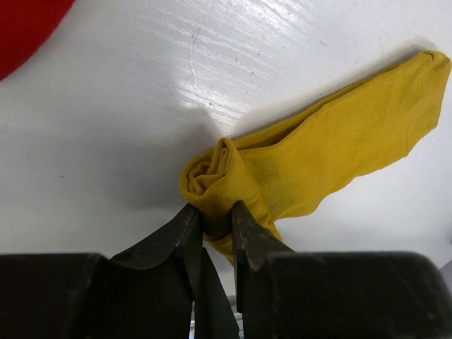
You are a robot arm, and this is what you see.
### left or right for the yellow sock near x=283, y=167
Right, as far as I can tell.

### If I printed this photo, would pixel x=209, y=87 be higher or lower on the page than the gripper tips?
Pixel x=209, y=87 is higher in the photo.

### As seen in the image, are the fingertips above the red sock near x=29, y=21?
No.

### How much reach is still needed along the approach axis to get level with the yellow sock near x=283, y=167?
Around 24 millimeters to go.

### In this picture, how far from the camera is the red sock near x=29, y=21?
Looks like 77 millimeters.

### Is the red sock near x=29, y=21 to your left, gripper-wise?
yes

